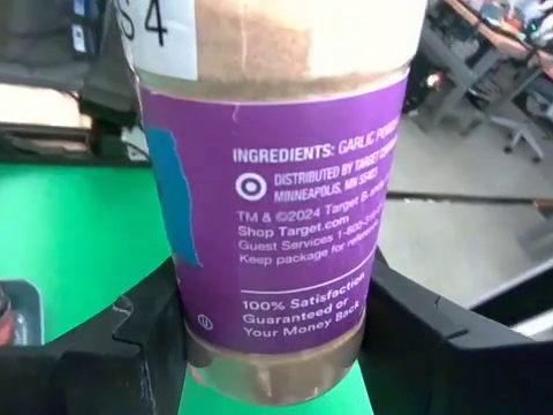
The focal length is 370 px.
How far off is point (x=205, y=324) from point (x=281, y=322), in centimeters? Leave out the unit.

1.6

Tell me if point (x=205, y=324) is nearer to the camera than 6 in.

Yep

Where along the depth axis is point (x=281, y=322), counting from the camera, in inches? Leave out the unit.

2.8

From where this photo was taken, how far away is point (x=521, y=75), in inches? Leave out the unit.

135.0

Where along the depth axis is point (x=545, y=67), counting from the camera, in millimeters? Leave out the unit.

3291

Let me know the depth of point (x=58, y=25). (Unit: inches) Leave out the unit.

68.7

